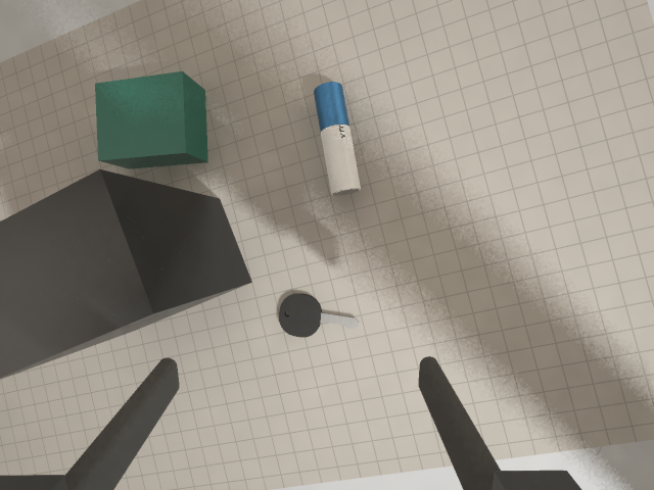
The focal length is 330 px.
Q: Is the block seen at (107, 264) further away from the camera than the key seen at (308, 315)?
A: nope
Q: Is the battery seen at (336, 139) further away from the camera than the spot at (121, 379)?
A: nope
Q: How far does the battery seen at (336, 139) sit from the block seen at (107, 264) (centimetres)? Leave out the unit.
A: 13.3
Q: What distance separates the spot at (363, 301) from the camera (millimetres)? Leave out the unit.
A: 212
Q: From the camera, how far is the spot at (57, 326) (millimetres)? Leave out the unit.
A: 138
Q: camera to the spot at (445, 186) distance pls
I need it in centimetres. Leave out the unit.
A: 20.2
